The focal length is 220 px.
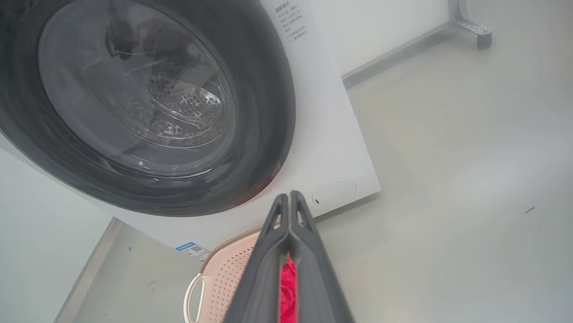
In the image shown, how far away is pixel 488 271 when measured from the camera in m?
0.350

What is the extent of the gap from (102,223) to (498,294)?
1.545 meters

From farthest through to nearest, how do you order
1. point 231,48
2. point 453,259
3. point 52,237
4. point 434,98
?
1. point 52,237
2. point 434,98
3. point 453,259
4. point 231,48

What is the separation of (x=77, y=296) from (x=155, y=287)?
22.10 inches

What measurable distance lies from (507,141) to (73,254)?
161.6cm

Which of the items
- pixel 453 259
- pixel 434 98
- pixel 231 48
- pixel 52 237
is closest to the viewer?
pixel 231 48

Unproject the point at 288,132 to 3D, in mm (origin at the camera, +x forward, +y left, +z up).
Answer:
(349, -4, 75)

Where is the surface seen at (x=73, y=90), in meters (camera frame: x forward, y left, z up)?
(0.328, 0.332, 0.140)

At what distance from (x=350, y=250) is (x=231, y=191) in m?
0.304

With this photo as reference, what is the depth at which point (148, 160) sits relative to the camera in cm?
43.8

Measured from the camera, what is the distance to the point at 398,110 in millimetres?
693

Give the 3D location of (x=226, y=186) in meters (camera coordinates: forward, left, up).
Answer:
(0.463, 0.127, -0.013)

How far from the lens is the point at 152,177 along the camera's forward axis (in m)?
0.447

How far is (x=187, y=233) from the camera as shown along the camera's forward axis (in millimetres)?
569

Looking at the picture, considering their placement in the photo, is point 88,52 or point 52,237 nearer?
point 88,52

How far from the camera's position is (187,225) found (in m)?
0.545

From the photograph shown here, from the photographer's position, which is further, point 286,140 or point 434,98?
point 434,98

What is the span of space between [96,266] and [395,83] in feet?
5.118

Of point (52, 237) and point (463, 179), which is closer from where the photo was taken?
point (463, 179)

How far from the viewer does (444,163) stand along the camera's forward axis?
1.635ft

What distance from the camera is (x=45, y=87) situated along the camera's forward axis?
0.304m

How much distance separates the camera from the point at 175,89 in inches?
15.20

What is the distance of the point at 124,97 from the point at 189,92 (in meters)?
0.111
